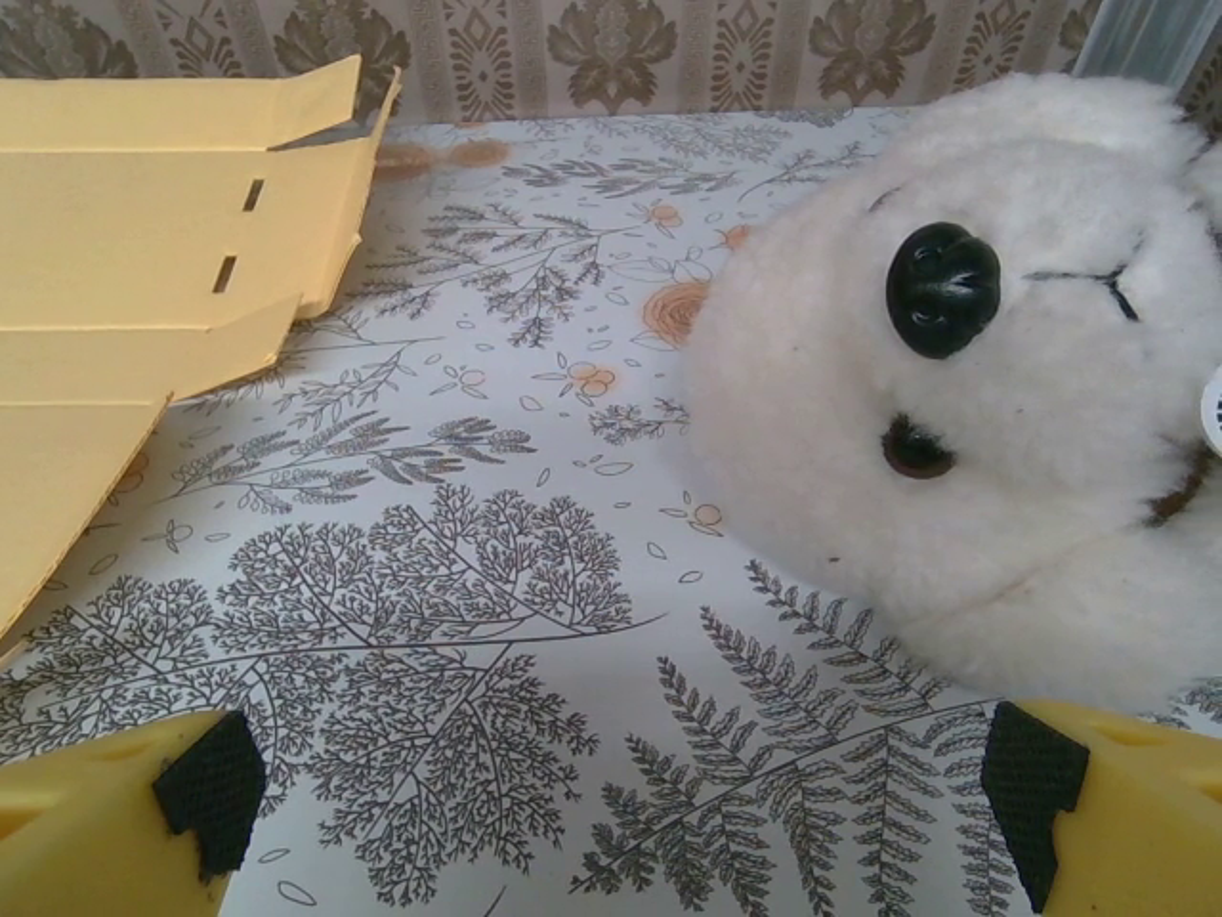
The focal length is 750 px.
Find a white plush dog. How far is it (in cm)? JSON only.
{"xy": [951, 362], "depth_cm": 12.7}
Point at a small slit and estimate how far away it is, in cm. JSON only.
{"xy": [231, 258], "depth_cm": 28.9}
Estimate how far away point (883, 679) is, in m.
0.18
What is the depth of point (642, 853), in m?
0.15
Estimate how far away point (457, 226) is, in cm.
31.7
